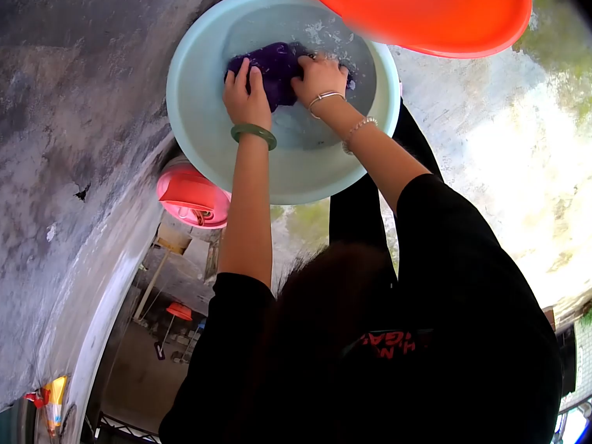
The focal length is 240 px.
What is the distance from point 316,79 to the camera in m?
0.316

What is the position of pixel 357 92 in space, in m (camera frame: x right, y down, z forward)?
(0.112, -0.227, 0.372)

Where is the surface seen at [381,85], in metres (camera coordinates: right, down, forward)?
(0.146, -0.224, 0.333)

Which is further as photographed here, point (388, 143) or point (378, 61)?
point (378, 61)

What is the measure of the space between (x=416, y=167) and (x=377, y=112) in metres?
0.161

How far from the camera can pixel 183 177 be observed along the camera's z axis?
621mm

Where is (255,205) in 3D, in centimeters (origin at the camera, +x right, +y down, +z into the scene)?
(-5.5, -2.2, 32.0)

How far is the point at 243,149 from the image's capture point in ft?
1.049

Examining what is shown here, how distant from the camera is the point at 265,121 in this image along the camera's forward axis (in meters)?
0.318

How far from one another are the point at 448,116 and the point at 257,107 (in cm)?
84.8

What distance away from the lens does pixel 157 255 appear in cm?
207.4

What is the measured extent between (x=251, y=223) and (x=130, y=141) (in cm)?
31.2

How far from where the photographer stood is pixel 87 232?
0.351m

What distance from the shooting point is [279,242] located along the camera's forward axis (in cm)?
160.5

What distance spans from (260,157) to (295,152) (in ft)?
0.540

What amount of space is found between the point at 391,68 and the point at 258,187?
281 millimetres

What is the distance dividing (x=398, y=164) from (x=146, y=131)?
0.490 metres

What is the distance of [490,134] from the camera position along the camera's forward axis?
0.732m

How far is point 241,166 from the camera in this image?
321 mm
